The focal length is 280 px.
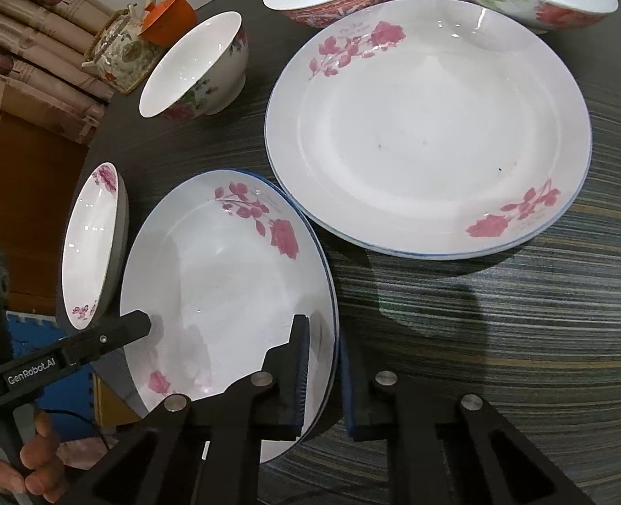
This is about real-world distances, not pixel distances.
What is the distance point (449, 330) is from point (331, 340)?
2.18 inches

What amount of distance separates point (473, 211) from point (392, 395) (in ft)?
0.279

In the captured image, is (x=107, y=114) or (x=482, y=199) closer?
(x=482, y=199)

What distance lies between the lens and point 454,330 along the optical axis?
4.45 inches

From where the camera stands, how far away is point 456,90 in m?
0.123

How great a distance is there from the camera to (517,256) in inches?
4.14

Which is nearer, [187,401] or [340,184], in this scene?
[187,401]

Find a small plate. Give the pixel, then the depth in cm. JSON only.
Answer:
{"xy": [91, 242], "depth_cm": 26.4}

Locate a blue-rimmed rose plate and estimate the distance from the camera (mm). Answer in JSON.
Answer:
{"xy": [226, 288], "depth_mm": 166}

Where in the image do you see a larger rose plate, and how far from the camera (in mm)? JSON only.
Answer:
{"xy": [427, 133], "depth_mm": 128}

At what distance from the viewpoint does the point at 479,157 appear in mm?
113

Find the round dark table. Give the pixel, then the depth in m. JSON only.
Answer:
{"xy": [528, 315], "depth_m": 0.098}

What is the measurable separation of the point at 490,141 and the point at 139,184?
0.991 feet

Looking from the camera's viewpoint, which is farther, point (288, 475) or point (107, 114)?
point (107, 114)

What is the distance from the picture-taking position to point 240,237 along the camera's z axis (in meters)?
0.164

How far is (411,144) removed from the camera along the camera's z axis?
131 millimetres

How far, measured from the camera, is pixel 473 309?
0.364ft

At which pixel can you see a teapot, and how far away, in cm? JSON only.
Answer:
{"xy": [123, 50], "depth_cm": 27.4}

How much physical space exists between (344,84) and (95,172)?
11.65 inches

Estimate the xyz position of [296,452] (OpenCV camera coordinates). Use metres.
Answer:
(-0.009, 0.115, 0.132)

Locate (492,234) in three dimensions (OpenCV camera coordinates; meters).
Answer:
(0.069, -0.007, 0.091)

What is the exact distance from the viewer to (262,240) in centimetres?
15.6
